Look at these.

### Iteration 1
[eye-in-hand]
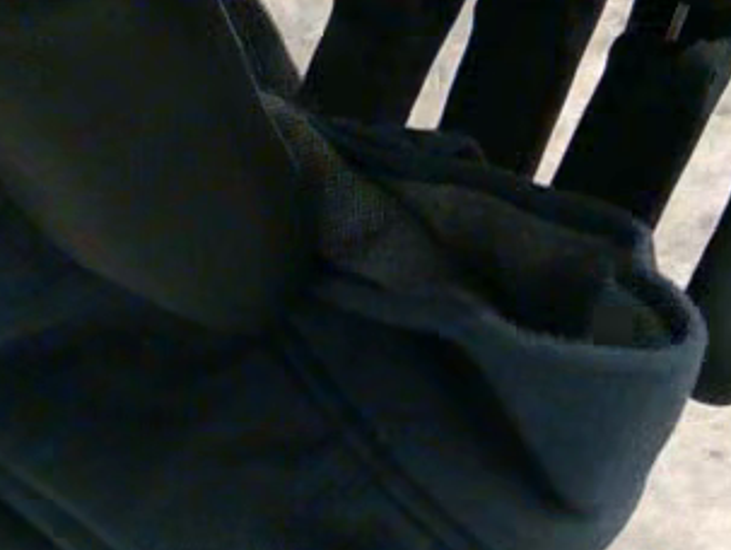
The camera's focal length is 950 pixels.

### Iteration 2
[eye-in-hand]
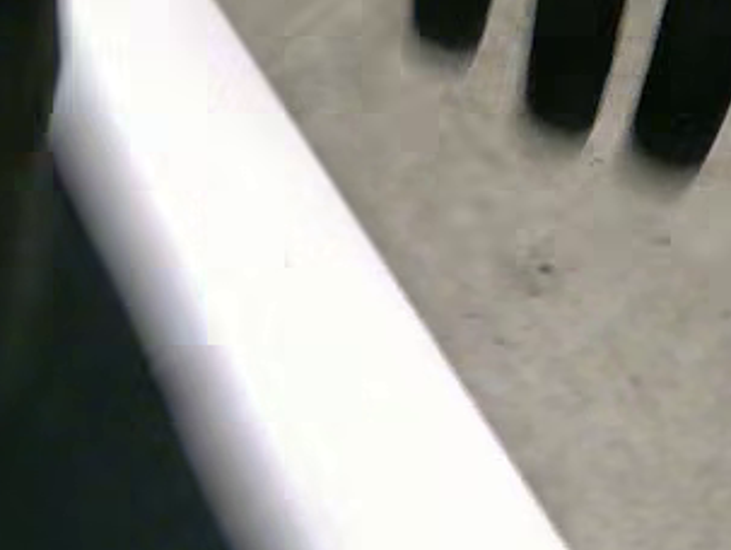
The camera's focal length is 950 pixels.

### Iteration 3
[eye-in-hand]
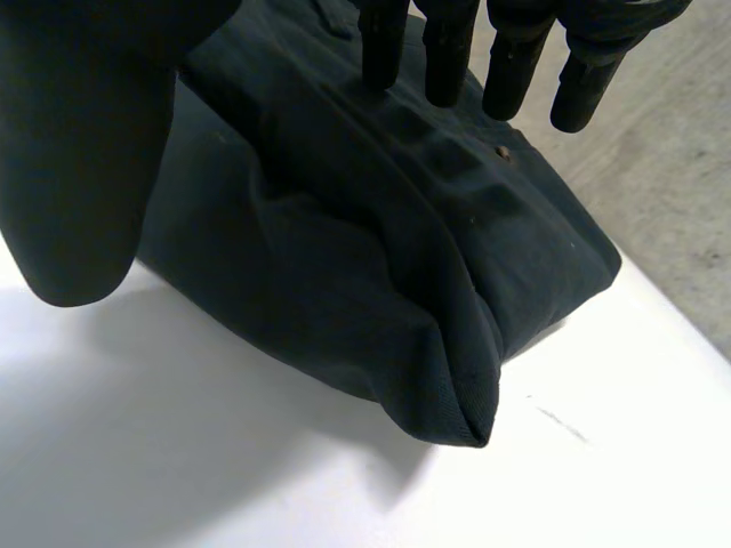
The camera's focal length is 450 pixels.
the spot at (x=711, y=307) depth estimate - 58.7 cm
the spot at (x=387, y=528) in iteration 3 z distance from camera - 14.0 cm
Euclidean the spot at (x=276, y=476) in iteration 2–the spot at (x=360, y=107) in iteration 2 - 31.7 cm
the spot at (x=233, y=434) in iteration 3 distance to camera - 13.5 cm
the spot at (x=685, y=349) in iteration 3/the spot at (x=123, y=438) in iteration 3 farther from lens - the spot at (x=685, y=349) in iteration 3
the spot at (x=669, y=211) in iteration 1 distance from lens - 51.6 cm
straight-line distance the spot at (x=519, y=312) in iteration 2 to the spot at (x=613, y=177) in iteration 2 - 9.1 cm
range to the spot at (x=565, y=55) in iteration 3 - 68.0 cm
